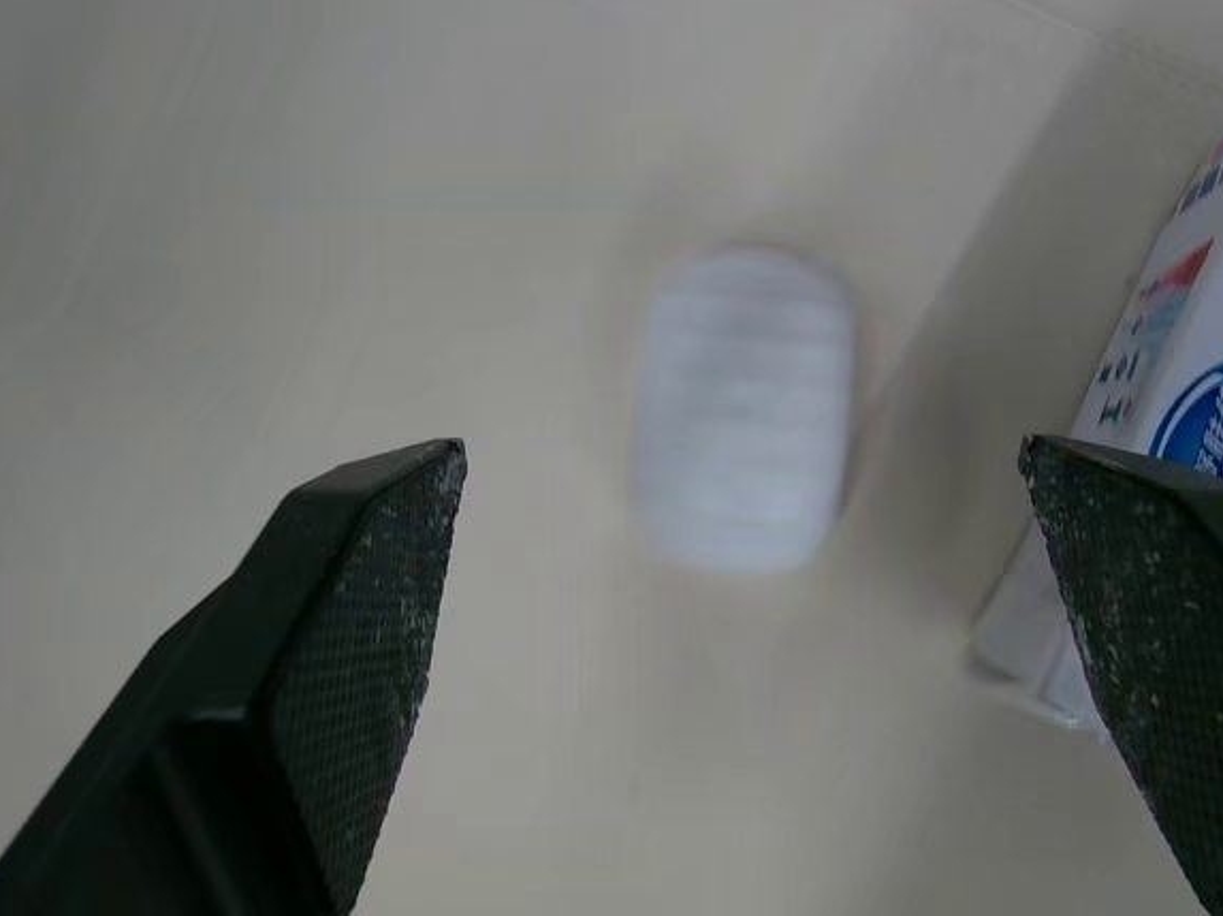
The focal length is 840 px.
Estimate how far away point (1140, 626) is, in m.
0.08
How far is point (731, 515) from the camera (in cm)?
15.5
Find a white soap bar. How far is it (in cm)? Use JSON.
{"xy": [743, 404], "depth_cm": 15.3}
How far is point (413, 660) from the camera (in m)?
0.08
